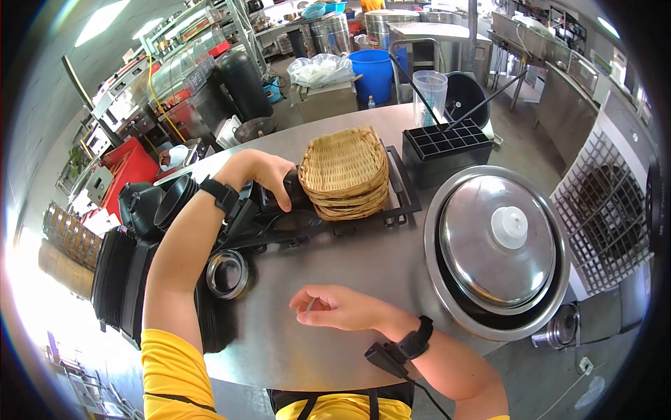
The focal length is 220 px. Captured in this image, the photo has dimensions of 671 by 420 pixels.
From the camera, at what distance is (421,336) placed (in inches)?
8.95

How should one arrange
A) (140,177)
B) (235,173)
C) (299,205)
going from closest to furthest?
(235,173) < (299,205) < (140,177)

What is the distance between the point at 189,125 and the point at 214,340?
2011 mm

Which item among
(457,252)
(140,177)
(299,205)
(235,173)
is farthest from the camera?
(140,177)

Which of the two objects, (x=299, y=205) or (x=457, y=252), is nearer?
(x=457, y=252)

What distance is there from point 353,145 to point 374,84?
5.764 feet

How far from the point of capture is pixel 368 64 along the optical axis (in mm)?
1640

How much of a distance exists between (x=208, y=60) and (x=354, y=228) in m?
2.193

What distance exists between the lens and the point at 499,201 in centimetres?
25.1

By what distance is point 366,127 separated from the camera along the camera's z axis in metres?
0.409

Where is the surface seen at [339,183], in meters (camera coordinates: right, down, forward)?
(0.008, -0.037, 0.380)

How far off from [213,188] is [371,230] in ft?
0.979

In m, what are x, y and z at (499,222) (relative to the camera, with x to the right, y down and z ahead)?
(0.223, 0.024, 0.228)

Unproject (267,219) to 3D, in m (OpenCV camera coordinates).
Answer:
(-0.139, 0.033, 0.434)

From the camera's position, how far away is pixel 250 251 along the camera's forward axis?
428 millimetres

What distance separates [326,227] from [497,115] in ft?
7.519

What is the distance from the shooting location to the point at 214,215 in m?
0.264

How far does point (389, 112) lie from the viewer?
2.016 ft

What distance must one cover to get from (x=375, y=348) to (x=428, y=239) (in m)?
0.173

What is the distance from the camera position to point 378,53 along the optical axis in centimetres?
162.6

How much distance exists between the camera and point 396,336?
243 mm

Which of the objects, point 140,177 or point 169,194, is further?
point 140,177
